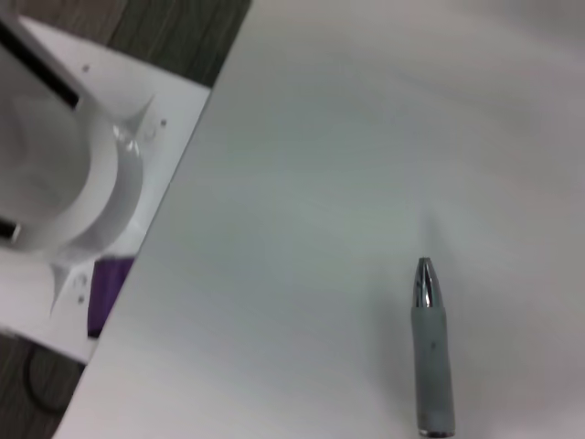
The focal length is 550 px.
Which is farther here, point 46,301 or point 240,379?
point 46,301

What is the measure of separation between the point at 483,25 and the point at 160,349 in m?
0.187

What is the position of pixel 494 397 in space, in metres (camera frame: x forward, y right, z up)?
(0.209, 0.073, -0.066)

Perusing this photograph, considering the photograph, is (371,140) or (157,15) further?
(157,15)

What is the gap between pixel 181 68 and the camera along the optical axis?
1.065 meters

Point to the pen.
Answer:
(429, 365)

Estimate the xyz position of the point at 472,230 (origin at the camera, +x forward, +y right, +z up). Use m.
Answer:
(0.220, 0.069, -0.004)

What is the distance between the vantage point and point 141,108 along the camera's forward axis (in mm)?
785

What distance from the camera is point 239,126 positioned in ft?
0.758

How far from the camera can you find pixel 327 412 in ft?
0.688

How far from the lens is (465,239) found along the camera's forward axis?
0.719 feet

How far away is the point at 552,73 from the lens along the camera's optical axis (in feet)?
0.751

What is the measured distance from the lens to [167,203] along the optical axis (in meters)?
0.227

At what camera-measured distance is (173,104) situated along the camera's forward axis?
78.7 centimetres

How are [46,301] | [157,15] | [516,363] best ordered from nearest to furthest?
[516,363]
[46,301]
[157,15]

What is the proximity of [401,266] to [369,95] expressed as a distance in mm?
72

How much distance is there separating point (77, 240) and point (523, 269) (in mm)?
577

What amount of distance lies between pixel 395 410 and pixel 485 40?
154 mm
